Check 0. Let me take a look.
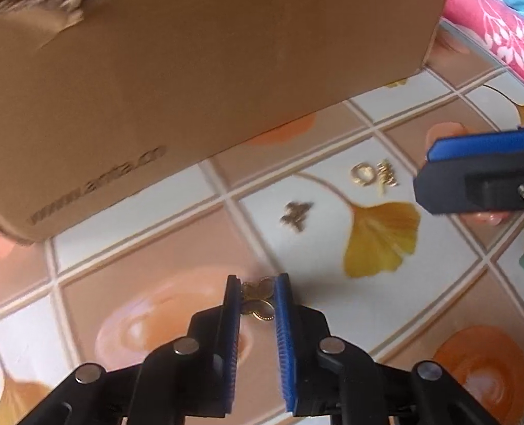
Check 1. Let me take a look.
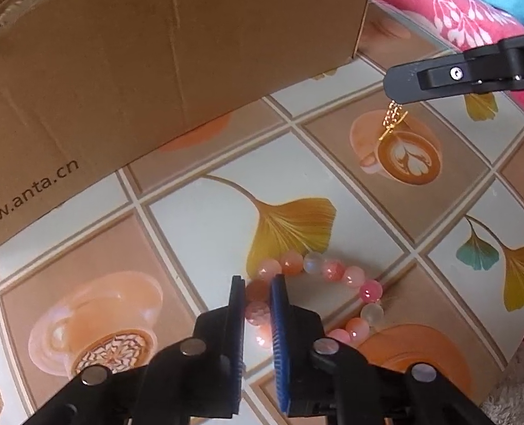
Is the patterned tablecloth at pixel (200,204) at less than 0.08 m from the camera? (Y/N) N.
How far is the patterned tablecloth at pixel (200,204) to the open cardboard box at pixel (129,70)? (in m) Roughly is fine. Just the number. 0.07
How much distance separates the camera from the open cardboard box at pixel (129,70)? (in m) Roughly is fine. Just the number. 0.12
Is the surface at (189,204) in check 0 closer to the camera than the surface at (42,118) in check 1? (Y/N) N.
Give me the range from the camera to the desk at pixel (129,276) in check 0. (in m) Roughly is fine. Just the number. 0.13
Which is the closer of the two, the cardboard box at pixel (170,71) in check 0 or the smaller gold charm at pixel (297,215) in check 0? cardboard box
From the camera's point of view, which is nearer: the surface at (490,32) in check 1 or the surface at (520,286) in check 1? surface at (520,286) in check 1
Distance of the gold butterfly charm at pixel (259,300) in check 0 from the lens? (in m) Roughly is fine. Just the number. 0.12
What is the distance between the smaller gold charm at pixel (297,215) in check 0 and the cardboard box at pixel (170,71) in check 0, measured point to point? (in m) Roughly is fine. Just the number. 0.08
